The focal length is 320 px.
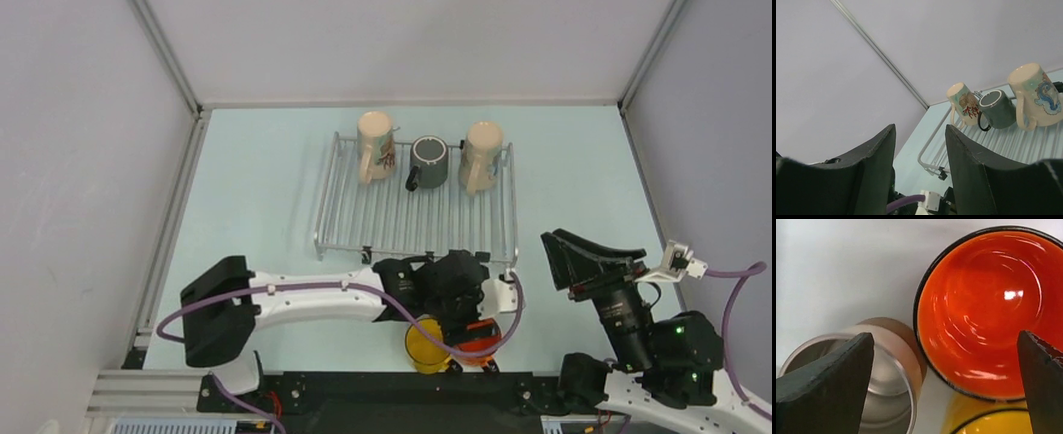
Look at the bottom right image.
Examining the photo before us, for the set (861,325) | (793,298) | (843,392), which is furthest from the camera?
(793,298)

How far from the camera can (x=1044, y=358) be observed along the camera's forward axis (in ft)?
0.358

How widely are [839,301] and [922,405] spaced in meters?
0.106

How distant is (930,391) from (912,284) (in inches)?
3.39

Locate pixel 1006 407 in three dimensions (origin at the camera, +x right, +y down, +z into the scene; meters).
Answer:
(0.044, 0.040, 0.158)

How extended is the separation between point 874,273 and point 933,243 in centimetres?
5.1

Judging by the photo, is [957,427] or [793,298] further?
[793,298]

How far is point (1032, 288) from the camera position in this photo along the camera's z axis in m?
0.216

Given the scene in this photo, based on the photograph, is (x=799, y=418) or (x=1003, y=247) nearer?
(x=799, y=418)

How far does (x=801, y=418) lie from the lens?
84mm

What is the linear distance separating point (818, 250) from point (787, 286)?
39 mm

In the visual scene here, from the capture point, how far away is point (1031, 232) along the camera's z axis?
0.139 metres

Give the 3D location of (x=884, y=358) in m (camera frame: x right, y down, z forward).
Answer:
(-0.027, 0.024, 0.253)

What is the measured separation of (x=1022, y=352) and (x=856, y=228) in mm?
163

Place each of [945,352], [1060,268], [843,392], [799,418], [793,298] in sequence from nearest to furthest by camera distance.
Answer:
[799,418]
[843,392]
[1060,268]
[945,352]
[793,298]

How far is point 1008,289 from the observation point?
222 millimetres

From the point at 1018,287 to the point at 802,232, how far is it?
0.169 metres

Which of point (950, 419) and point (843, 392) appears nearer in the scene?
point (843, 392)

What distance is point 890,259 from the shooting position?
9.50 inches

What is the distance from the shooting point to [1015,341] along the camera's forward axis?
222 millimetres

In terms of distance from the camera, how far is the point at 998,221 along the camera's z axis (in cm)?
22.2

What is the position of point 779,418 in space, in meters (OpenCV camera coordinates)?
(-0.031, 0.020, 0.074)

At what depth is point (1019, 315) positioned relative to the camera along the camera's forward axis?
222 mm
